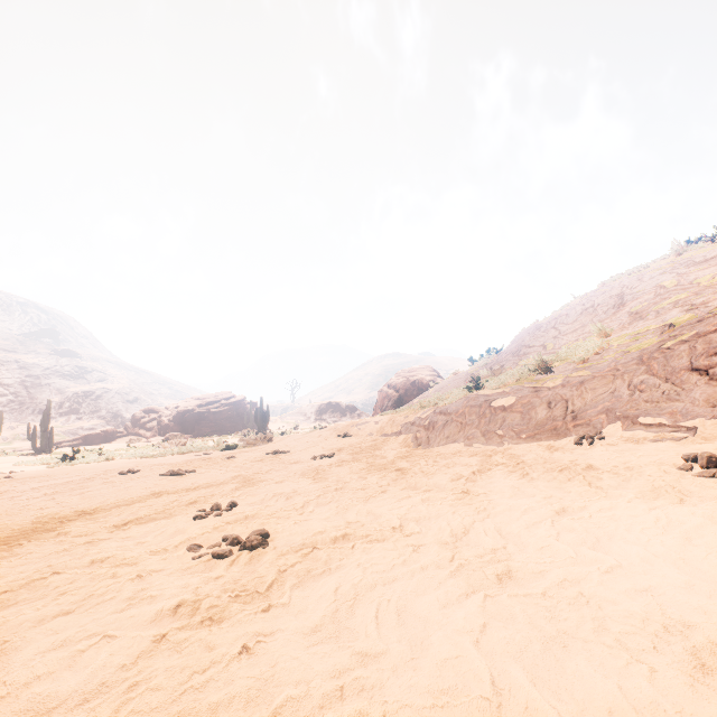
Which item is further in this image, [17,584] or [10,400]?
[10,400]

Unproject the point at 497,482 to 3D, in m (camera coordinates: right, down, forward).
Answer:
(1.77, 1.57, 4.55)

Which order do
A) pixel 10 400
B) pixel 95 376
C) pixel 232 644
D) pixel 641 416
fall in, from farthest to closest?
pixel 95 376 > pixel 10 400 > pixel 641 416 > pixel 232 644

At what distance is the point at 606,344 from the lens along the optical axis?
7.93m

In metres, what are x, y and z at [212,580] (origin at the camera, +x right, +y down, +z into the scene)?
(-0.99, 1.50, 2.42)

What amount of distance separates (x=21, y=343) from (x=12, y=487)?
91.7m

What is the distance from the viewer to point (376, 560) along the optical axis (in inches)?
100

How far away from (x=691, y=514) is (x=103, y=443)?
135 ft

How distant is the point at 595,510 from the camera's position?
3072mm

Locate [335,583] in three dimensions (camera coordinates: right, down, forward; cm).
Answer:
(-14, 139, 222)

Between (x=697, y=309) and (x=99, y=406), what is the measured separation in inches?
3008

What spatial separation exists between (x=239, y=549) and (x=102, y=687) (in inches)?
57.5

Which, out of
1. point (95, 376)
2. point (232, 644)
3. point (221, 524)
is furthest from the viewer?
point (95, 376)

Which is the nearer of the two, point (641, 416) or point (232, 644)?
point (232, 644)

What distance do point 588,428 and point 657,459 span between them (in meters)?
1.77

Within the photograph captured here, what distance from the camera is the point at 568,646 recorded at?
153 centimetres

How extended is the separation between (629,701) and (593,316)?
38.5 ft

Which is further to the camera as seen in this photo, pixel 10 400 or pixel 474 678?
pixel 10 400

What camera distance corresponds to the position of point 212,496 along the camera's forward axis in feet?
17.2

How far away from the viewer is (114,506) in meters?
5.12

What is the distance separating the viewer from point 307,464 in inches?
297

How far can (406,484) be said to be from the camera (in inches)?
196

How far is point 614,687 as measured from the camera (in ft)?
4.12
